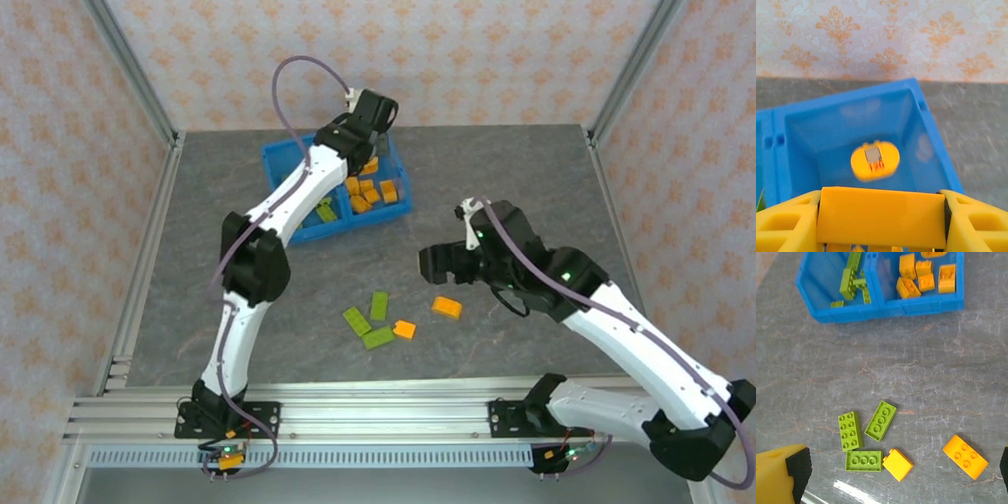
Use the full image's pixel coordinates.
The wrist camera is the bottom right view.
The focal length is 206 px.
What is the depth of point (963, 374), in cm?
35.7
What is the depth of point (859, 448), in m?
0.361
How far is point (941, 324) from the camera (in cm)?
40.0
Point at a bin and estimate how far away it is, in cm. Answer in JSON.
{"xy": [887, 307], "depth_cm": 37.7}
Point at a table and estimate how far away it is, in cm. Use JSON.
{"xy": [918, 367], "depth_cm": 38.3}
